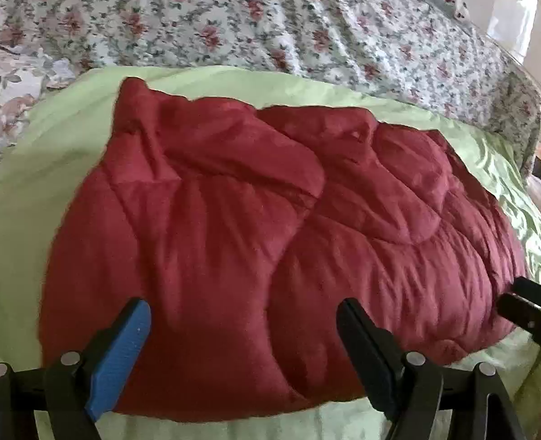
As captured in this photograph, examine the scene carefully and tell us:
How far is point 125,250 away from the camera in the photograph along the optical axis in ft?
0.495

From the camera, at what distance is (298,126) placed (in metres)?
0.277

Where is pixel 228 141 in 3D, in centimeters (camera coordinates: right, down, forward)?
(-3.3, -6.4, 21.7)

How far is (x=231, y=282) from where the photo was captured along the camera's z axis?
6.03 inches

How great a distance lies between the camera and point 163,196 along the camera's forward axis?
178 millimetres

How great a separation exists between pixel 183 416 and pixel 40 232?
0.243 metres

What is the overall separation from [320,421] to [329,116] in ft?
0.972

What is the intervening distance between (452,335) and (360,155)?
0.179 metres

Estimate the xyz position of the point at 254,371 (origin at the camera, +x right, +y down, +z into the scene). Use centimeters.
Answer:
(-0.7, 8.0, 13.2)

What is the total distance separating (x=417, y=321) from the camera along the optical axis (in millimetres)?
156

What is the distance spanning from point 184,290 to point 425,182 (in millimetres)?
244

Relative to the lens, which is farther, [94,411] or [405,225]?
[405,225]

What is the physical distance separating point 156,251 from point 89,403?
0.365 ft

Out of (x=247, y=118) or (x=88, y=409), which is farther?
(x=247, y=118)

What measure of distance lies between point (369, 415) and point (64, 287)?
10.29 inches

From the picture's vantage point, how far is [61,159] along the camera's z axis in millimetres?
297

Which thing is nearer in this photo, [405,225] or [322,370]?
[322,370]

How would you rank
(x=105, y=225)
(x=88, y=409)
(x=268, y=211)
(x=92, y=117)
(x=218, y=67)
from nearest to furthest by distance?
(x=88, y=409), (x=105, y=225), (x=268, y=211), (x=92, y=117), (x=218, y=67)

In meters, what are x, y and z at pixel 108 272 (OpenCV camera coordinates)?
(-0.093, 0.031, 0.140)

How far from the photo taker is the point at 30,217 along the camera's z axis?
0.232m

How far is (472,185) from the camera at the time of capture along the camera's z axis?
30.0 cm

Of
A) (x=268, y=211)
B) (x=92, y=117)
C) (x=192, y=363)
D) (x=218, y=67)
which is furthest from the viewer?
(x=218, y=67)

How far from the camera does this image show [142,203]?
0.170 metres
